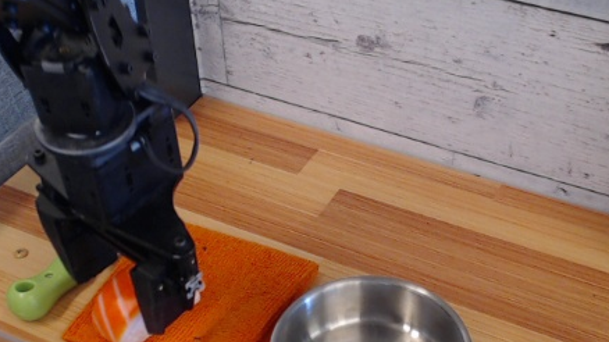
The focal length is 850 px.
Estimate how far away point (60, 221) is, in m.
0.400
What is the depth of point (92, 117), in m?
0.329
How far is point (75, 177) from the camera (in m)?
0.358
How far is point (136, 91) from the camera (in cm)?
34.0
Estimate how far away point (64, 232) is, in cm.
40.5
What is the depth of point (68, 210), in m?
0.401
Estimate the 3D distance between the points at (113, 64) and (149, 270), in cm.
9.5
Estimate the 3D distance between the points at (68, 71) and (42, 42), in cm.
2.1
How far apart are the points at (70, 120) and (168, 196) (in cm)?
6.2
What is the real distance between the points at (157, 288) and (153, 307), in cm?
1.7
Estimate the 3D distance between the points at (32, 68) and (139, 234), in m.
0.082
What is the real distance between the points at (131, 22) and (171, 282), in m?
0.114
